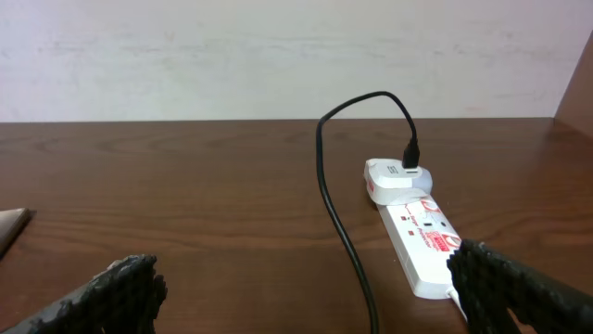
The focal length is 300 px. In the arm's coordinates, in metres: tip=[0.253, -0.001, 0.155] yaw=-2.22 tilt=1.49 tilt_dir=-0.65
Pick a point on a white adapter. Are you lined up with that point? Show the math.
White adapter: at (422, 235)
Spot straight below the gripper: below the image
Gap right in the image ≈ 0.130 m
Gap up in the image ≈ 0.166 m
Image right, in the arm's axes = (cos(yaw), sin(yaw)) = (cos(-2.22), sin(-2.22)) = (-0.605, -0.797)
Image up, in the arm's axes = (-sin(yaw), cos(yaw)) = (0.797, -0.605)
Move = gap right × image right + gap up × image up = 0.130 × (-0.605, -0.797) + 0.166 × (0.797, -0.605) = (0.054, -0.204) m
Goal = tip + move = (0.253, -0.001) + (0.054, -0.204) = (0.307, -0.205) m
Distance to move = √(0.054² + (-0.204)²) = 0.211 m
Lined up (within 0.02 m)? 0.211 ≥ 0.02, so no
